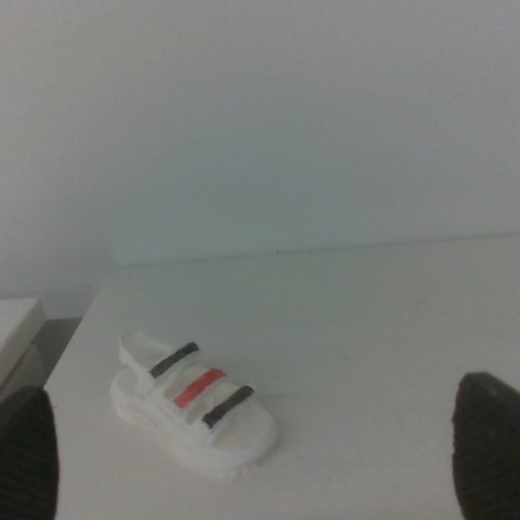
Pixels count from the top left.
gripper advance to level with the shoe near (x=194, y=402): 23 cm.
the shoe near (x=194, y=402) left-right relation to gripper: Left.
